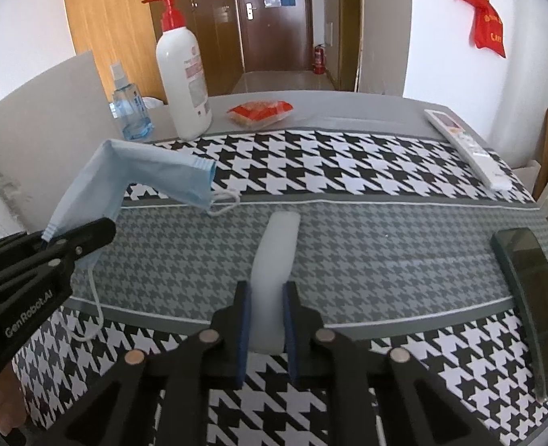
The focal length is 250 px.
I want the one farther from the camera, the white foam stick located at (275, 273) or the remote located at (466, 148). The remote
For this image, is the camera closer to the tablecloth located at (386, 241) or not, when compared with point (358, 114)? Yes
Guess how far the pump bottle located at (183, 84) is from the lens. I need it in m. About 0.240 m
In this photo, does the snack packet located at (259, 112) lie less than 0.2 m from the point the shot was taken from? No
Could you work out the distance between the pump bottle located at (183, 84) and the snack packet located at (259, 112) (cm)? About 10.1 cm
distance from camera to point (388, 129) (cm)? About 29.2 cm
